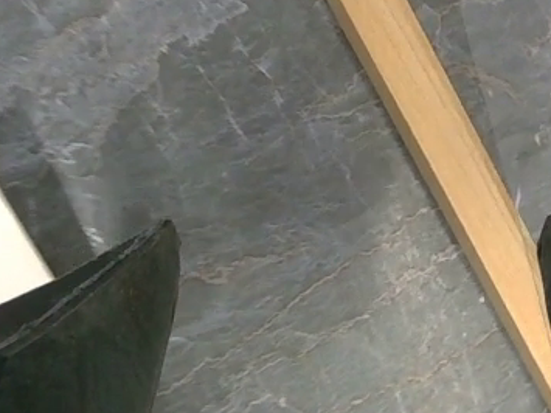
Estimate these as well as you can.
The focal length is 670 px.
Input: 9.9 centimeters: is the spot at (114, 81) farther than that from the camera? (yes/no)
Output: yes
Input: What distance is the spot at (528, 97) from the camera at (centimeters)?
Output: The z-distance from the camera to the spot at (528, 97) is 21.1 centimeters.
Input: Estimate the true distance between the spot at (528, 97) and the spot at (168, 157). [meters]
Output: The Euclidean distance from the spot at (528, 97) to the spot at (168, 157) measures 0.116 meters.
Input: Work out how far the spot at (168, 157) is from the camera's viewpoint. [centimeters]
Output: In this image, the depth of the spot at (168, 157) is roughly 20.3 centimeters.
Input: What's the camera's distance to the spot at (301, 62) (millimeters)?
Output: The estimated depth of the spot at (301, 62) from the camera is 203 millimeters.
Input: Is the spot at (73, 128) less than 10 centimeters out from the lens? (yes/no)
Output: no
